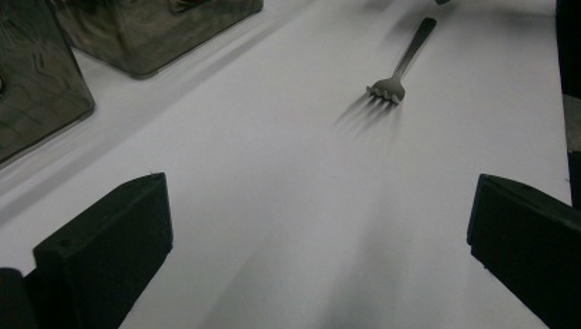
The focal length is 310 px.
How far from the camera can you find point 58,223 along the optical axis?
133 mm

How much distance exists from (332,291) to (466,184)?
0.330ft

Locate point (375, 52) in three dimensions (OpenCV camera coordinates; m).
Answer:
(0.071, -0.092, 0.251)

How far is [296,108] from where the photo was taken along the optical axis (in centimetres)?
19.8

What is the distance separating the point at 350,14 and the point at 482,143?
179mm

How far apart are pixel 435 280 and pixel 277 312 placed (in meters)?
0.07

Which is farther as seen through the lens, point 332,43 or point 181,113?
point 332,43

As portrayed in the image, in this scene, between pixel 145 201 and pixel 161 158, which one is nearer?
pixel 145 201

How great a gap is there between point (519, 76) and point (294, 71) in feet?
0.62

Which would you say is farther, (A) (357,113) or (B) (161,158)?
(A) (357,113)

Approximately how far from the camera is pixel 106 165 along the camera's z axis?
15.5 cm

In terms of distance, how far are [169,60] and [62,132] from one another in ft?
0.27

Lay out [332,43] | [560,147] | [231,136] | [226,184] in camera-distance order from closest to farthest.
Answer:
[226,184]
[231,136]
[560,147]
[332,43]

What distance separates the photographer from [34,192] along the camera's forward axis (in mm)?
142

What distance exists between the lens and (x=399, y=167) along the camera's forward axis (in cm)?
17.3

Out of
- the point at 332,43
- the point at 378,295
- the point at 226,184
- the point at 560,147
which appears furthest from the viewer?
the point at 332,43

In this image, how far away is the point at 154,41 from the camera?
19.3cm

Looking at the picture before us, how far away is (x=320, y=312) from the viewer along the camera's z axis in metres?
0.12

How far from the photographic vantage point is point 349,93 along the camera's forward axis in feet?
0.70

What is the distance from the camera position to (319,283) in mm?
127

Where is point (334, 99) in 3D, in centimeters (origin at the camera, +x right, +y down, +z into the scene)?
(3.0, -4.4, 20.6)

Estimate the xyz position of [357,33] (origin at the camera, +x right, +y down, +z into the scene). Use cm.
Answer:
(6.0, -11.7, 27.2)

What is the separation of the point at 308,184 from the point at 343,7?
0.735 ft
